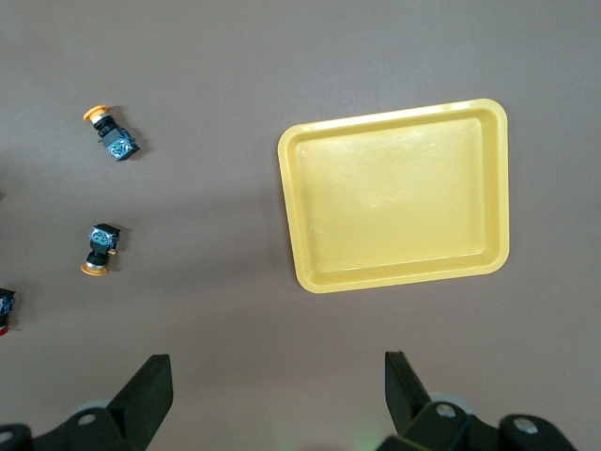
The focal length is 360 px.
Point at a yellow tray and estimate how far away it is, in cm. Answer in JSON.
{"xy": [397, 197], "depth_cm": 57.0}
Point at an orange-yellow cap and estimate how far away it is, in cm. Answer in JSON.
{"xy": [99, 110], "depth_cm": 53.1}
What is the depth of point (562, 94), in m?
0.527
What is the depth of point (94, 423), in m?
0.102
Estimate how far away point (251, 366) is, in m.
0.646
